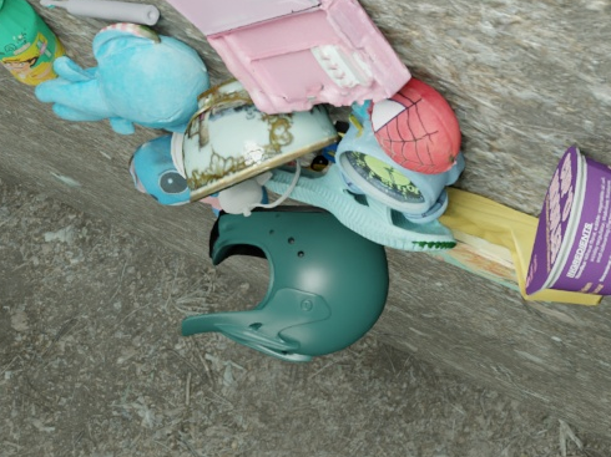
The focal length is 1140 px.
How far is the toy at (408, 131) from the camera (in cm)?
95.2
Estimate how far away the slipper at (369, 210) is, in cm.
123.8
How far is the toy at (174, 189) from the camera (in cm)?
158.3
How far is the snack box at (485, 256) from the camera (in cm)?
133.8
